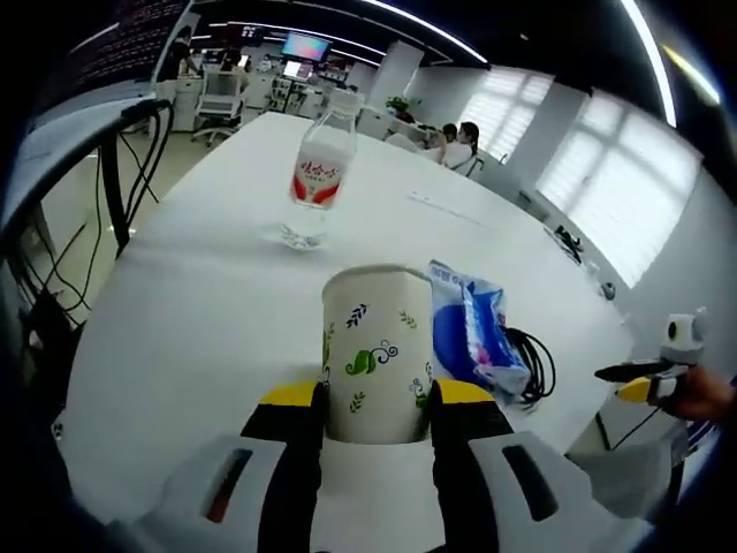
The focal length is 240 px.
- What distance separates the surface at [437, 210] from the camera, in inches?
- About 21.9 inches.
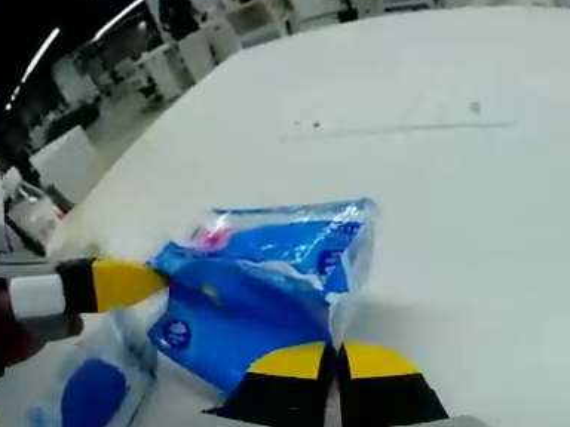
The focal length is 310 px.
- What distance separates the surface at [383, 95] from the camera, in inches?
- About 15.4 inches.
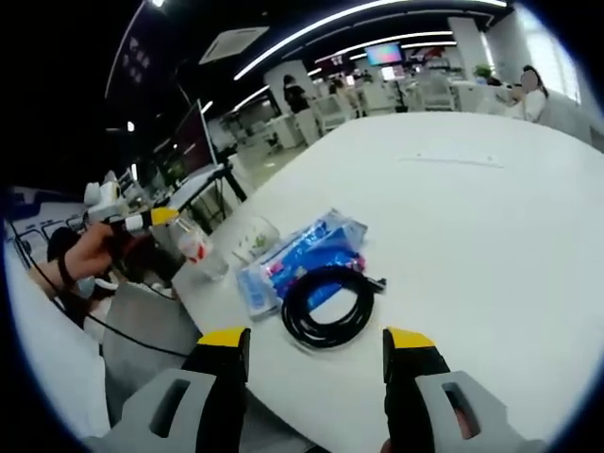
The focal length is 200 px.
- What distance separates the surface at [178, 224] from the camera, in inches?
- About 12.3 inches.
